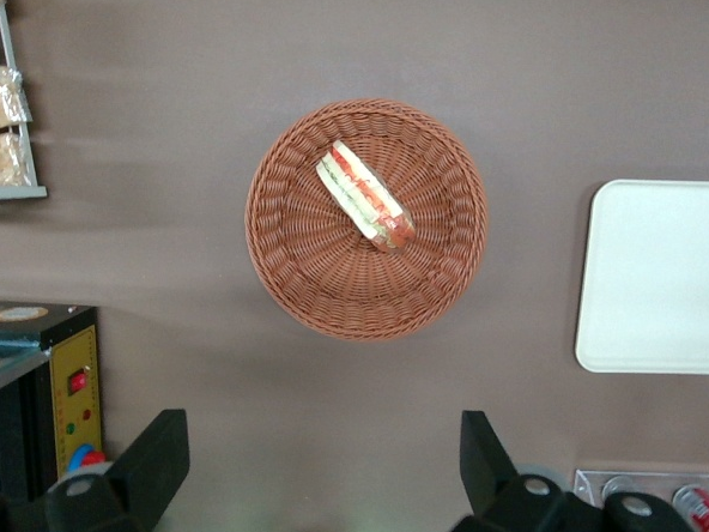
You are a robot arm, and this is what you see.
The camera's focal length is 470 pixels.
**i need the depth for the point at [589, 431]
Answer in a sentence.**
The depth is 66.8 cm.

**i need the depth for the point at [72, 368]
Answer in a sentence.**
The depth is 58.8 cm.

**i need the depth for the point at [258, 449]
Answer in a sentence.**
The depth is 67.9 cm.

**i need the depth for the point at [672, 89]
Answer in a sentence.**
The depth is 58.4 cm.

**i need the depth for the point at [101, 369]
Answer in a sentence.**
The depth is 65.9 cm.

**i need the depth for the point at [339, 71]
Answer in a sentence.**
The depth is 58.6 cm.

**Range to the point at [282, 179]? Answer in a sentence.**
The point at [282, 179] sits about 58.3 cm away.

